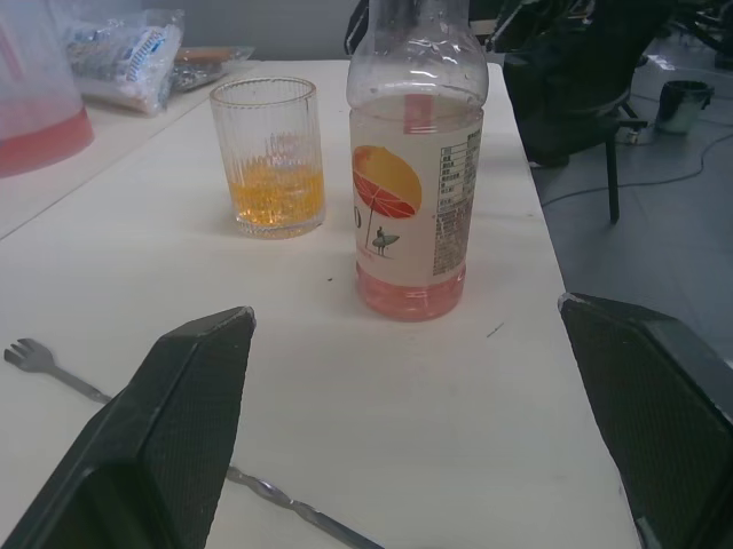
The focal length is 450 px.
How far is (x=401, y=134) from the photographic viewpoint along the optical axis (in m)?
0.188

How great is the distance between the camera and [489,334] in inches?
9.33

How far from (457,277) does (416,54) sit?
10.9 cm

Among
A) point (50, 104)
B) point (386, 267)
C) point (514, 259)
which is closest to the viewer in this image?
point (386, 267)

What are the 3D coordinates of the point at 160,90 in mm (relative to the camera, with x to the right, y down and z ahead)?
(-242, -215, 530)

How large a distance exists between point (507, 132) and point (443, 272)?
1.017 feet

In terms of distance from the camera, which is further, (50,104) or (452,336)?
(50,104)

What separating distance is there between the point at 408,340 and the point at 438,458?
6.8 centimetres

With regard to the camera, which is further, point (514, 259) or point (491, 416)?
point (514, 259)

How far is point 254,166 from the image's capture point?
0.940ft

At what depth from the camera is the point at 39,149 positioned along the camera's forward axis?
1.356 ft

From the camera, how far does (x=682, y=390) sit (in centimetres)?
6.2

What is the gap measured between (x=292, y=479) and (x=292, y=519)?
0.015 meters

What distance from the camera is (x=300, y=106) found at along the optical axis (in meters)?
0.279

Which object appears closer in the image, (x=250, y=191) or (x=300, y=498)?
(x=300, y=498)

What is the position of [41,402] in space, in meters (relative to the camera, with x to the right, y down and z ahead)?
(-0.151, 0.061, 0.208)

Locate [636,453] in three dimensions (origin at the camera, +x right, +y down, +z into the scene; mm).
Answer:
(44, 30, 73)

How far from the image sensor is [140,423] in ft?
0.191

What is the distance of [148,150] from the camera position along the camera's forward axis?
45.1 cm

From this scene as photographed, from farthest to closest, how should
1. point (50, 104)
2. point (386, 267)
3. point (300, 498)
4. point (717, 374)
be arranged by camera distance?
point (50, 104)
point (386, 267)
point (300, 498)
point (717, 374)

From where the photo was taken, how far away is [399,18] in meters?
0.181

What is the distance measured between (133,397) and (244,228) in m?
0.267

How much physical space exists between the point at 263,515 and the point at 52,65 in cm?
45.8
